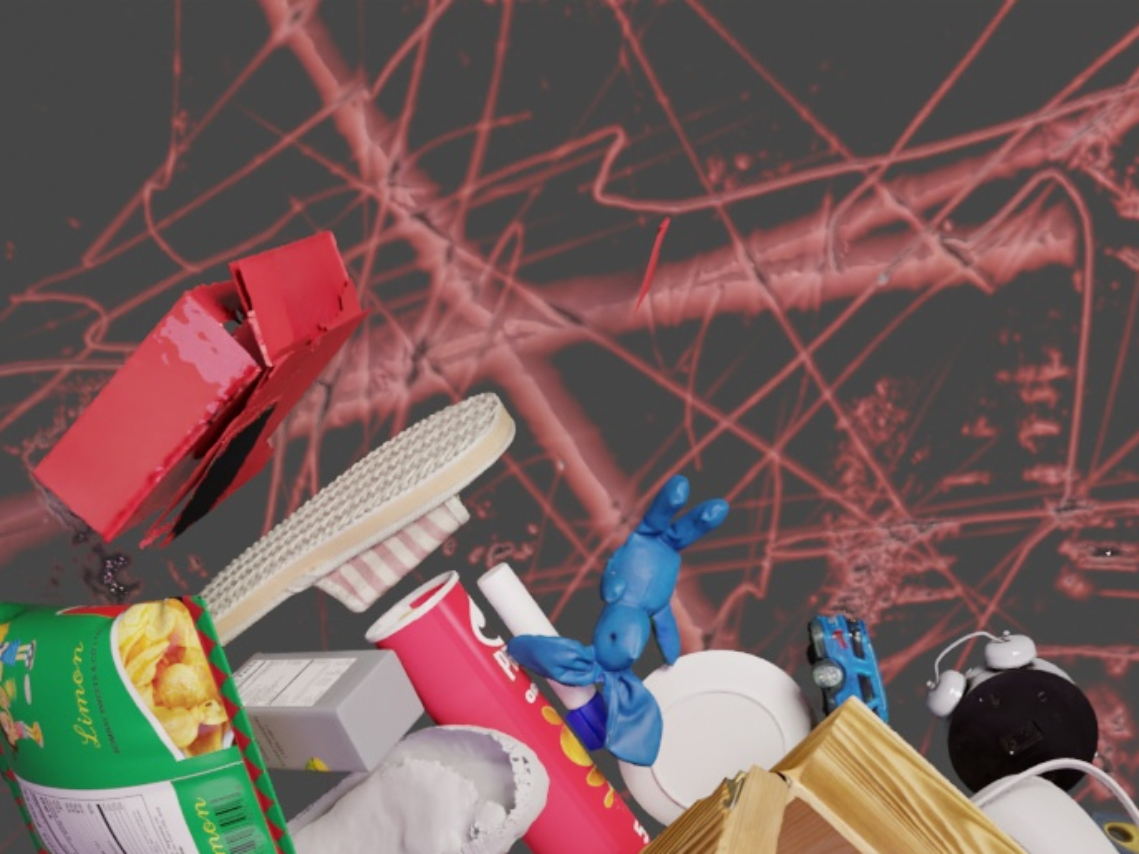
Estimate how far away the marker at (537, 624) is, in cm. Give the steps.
Opposite edges: (487, 569), (604, 746)
Real span across the view: about 13.7 cm
Apparent span = sqrt((604 - 487)^2 + (746 - 569)^2) = 212 px
Focal length: about 1520 px
Distance from the camera = focal length * real span / apparent span = 1520 * 13.7 / 212 = 98.2 cm
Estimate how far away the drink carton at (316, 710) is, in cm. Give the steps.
Opposite edges: (247, 713), (423, 707)
Real span across the view: about 11.0 cm
Apparent span = sqrt((423 - 247)^2 + (713 - 707)^2) = 176 px
Distance from the camera = focal length * real span / apparent span = 1520 * 11.0 / 176 = 95.0 cm
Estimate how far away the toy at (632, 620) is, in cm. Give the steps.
Opposite edges: (677, 473), (597, 751)
Real span across the view: about 17.9 cm
Apparent span = sqrt((677 - 597)^2 + (751 - 473)^2) = 289 px
Distance from the camera = focal length * real span / apparent span = 1520 * 17.9 / 289 = 94.1 cm
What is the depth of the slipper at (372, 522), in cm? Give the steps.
Opposite edges: (222, 643), (511, 417)
Real span across the view: about 22.3 cm
Apparent span = sqrt((511 - 222)^2 + (643 - 417)^2) = 367 px
Distance from the camera = focal length * real span / apparent span = 1520 * 22.3 / 367 = 92.4 cm
